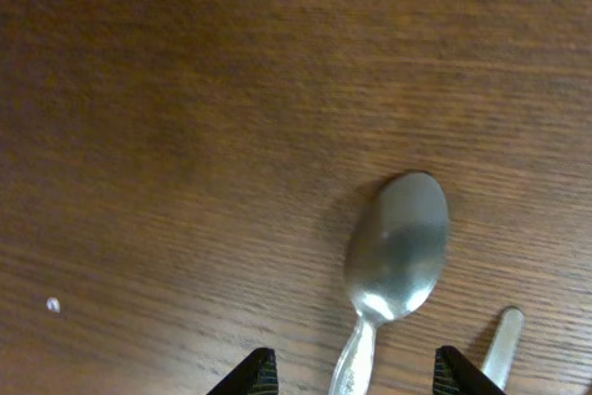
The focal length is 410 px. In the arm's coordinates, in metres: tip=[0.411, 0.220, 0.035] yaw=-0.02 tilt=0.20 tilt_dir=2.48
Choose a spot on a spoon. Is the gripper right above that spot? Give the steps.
Spoon: pixel (393, 249)
Spot straight below the gripper: (371, 299)
Error right in the picture ~ 0.006 m
Error up in the picture ~ 0.016 m
Picture right, in the arm's axes = (cos(yaw), sin(yaw)) = (cos(-0.02), sin(-0.02)) = (1.000, -0.020)
Picture up, in the arm's axes = (-sin(yaw), cos(yaw)) = (0.020, 1.000)
Move = error right * picture right + error up * picture up = 0.006 * (1.000, -0.020) + 0.016 * (0.020, 1.000) = (0.006, 0.016) m
New position = tip + move = (0.411, 0.220) + (0.006, 0.016) = (0.417, 0.236) m
Distance to move = sqrt(0.006**2 + 0.016**2) = 0.017 m
Lined up (within 0.02 m)? 0.017 < 0.02, so yes
